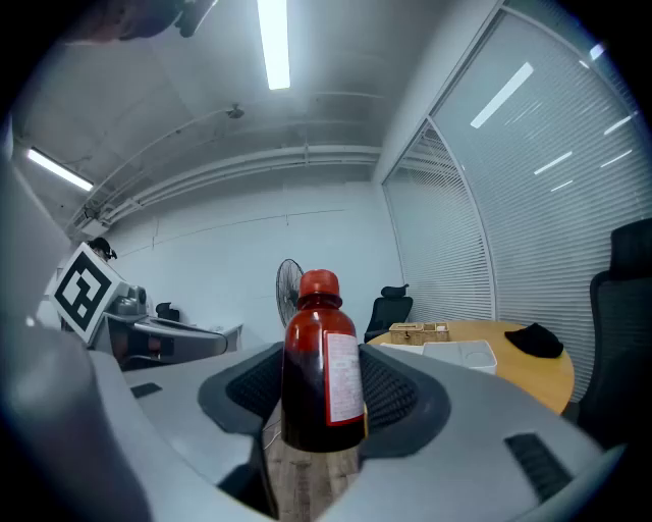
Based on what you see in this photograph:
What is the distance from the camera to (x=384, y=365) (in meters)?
0.077

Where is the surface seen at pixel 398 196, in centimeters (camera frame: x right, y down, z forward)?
(84.4, -79.9, 159.7)

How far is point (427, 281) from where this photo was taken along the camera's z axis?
131.2 centimetres

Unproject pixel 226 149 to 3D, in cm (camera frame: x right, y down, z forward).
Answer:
(-144.3, -168.9, 169.7)

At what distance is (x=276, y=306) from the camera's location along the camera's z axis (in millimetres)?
1802

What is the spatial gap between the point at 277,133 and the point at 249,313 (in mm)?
2546

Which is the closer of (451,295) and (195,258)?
(451,295)

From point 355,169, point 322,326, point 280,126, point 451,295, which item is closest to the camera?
point 322,326

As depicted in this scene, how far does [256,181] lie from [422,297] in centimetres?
263.6

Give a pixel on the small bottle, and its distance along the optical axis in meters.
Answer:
[322,372], 0.082 meters

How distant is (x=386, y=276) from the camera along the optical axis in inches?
74.10

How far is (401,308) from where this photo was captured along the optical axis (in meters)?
1.339

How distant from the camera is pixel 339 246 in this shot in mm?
1963

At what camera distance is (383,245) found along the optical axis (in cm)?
196.5

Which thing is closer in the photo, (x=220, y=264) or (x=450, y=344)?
(x=450, y=344)

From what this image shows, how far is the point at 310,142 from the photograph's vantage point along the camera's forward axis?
5.998 ft

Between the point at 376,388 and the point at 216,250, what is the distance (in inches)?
92.26

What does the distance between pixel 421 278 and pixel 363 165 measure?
1987mm
